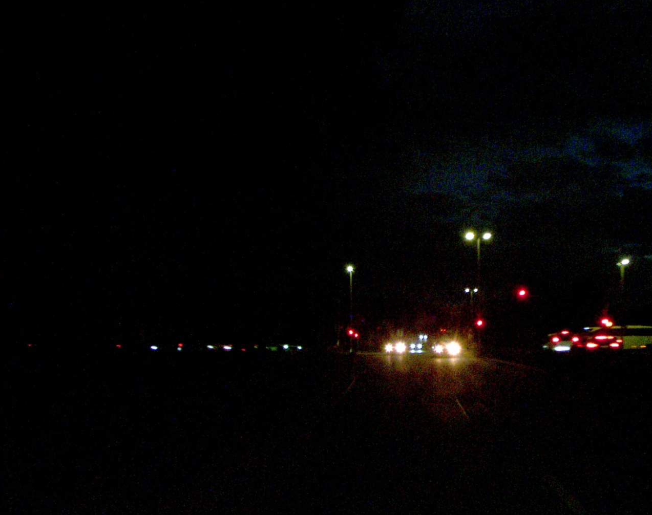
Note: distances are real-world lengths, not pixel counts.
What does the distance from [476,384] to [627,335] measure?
56.0 meters

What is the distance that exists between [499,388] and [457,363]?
11000mm

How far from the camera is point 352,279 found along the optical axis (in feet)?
209

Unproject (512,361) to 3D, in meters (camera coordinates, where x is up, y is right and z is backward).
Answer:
(-4.97, 9.15, -21.33)

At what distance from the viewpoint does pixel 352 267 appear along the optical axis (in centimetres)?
6310

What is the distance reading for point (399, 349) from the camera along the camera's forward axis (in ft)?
143

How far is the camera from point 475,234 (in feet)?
141

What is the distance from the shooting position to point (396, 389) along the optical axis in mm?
13826

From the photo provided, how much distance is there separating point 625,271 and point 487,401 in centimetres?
5428

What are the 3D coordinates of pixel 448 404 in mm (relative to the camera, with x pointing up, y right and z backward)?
(-3348, 2798, -10141)

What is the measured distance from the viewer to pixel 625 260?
53.2 m

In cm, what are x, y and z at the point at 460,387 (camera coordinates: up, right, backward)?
(-378, 397, -1306)

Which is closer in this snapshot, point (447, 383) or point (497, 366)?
point (447, 383)

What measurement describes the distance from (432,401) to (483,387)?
271cm

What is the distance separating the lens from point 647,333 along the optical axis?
55.6m

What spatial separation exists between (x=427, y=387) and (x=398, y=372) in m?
6.23

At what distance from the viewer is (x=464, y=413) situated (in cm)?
884

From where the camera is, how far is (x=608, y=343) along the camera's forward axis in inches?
958

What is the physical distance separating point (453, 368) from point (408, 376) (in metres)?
3.57
